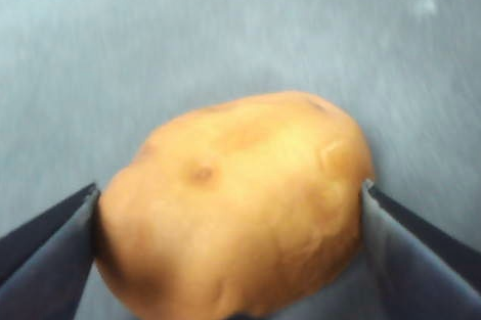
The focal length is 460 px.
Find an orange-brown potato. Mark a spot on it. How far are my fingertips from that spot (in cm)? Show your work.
Where the fingertips would meet: at (234, 195), depth ≈ 13.4 cm
Orange-brown potato: at (232, 213), depth ≈ 10.3 cm
Forward = object depth - fingertip depth = 10.3 - 13.4 = -3.1 cm
Right of the fingertips ≈ 0.0 cm
Down from the fingertips ≈ -0.2 cm
Total distance = √(forward² + right² + down²) = √((-3.1)² + 0.0² + (-0.2)²) = 3.1 cm
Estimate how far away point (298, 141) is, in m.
0.121
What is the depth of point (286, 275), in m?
0.107
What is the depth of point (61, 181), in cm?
17.5
